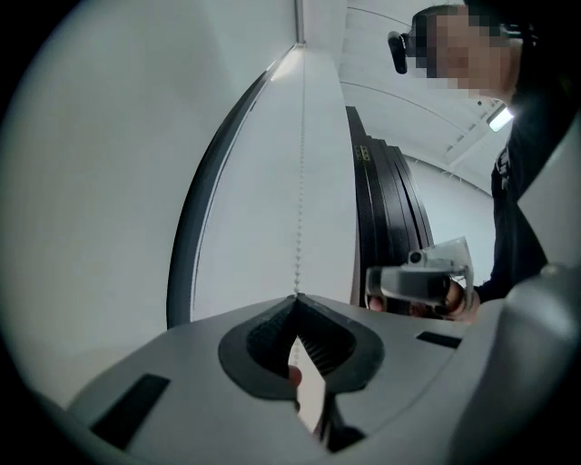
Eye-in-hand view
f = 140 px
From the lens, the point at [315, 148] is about 23.5 cm away.
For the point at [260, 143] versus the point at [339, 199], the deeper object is the point at [260, 143].
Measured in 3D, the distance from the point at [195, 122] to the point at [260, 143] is 12.9 cm.
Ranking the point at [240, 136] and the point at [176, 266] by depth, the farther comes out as the point at [240, 136].
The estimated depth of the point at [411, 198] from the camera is 38.0 cm.
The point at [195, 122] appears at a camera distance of 16.5 cm.
